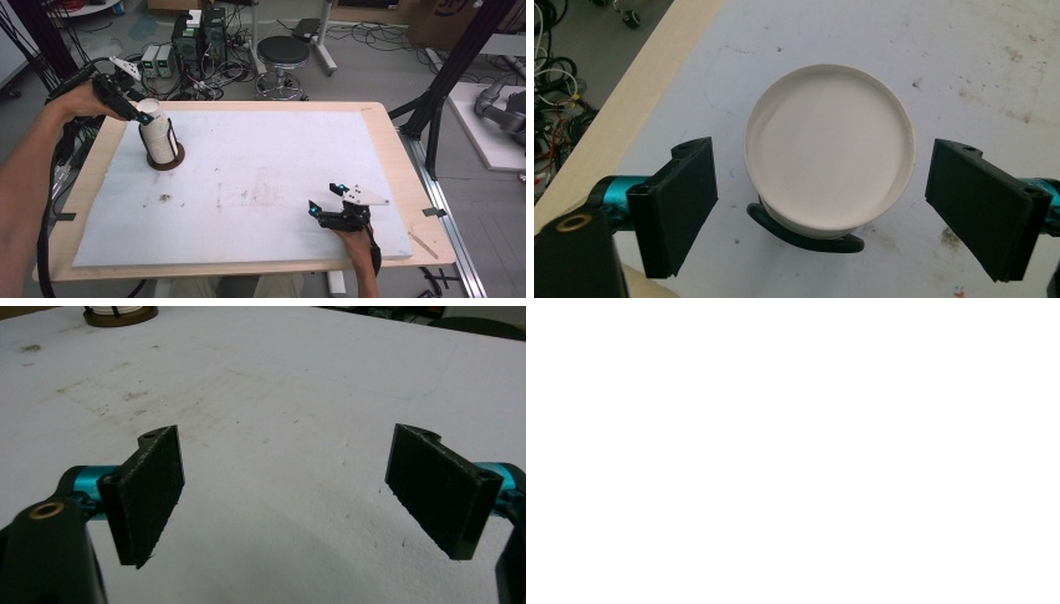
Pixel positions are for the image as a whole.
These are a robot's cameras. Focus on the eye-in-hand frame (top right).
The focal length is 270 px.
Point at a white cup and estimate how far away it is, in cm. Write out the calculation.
Pixel: (830, 163)
Edges: (791, 72), (866, 222)
Apparent size = sqrt((866 - 791)^2 + (222 - 72)^2) = 168 px
Physical size ≈ 5.3 cm
Depth = focal length * physical size / apparent size = 270 * 5.3 / 168 = 8.5 cm
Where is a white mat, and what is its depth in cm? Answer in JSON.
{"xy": [967, 55], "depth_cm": 29.6}
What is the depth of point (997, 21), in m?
0.30
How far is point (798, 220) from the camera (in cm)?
8.0
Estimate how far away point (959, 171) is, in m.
0.09
